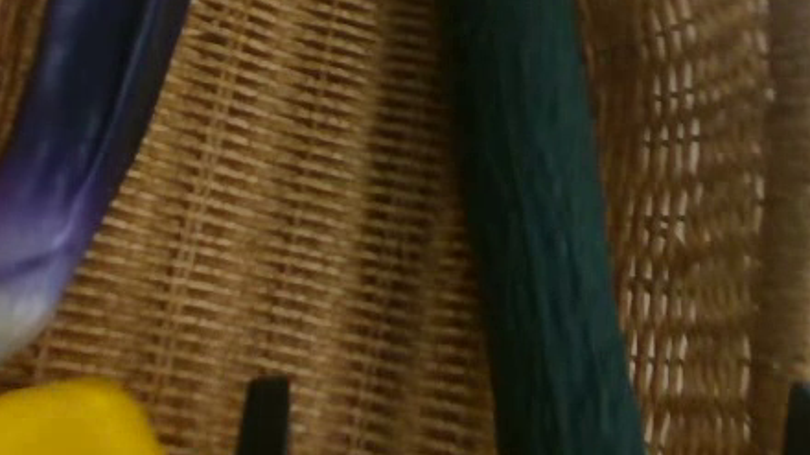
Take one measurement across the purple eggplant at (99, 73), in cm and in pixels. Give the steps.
Physical span ≈ 3.5 cm
Endpoints: (38, 55), (159, 92)
Apparent span = √((159 − 38)² + (92 − 55)²) = 127 px
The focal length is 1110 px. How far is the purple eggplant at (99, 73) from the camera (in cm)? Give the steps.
Depth = focal length × physical span ÷ apparent span = 1110 × 3.5 ÷ 127 = 30.6 cm
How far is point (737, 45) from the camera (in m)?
0.313
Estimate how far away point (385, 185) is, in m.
0.338
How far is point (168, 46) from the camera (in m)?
0.322
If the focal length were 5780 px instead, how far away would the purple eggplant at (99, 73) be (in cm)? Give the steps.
Depth = focal length × physical span ÷ apparent span = 5780 × 3.5 ÷ 127 = 159.3 cm
